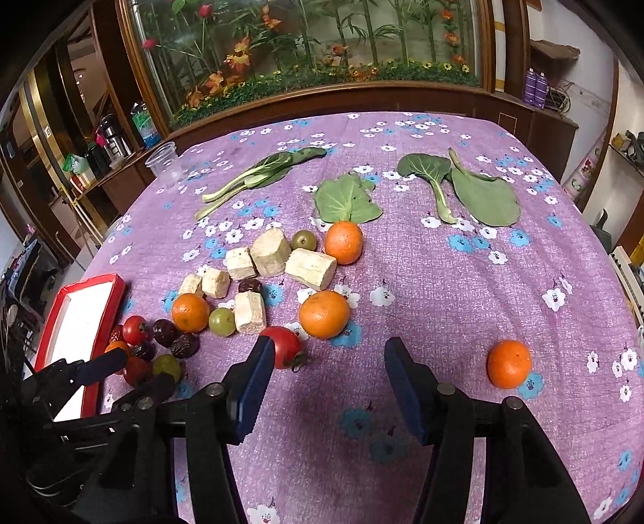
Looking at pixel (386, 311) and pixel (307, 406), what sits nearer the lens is pixel (307, 406).
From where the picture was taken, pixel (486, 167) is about 29.8 centimeters away.
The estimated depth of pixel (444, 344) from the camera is 16.1 centimeters.
